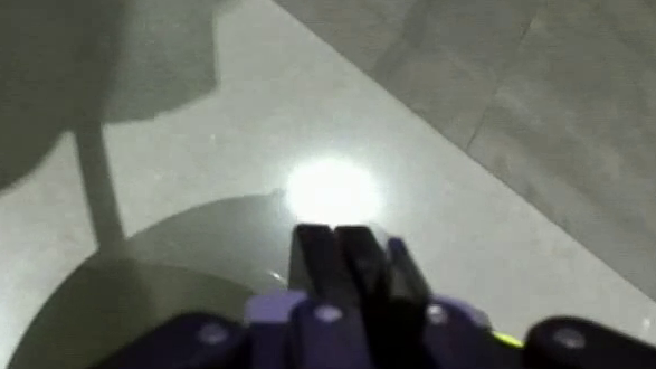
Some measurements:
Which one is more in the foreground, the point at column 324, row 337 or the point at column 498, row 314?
The point at column 324, row 337.

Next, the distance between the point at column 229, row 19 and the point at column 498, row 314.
6.9 inches.

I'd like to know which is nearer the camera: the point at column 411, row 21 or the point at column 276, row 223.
The point at column 276, row 223.

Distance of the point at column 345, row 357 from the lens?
4.6 inches.

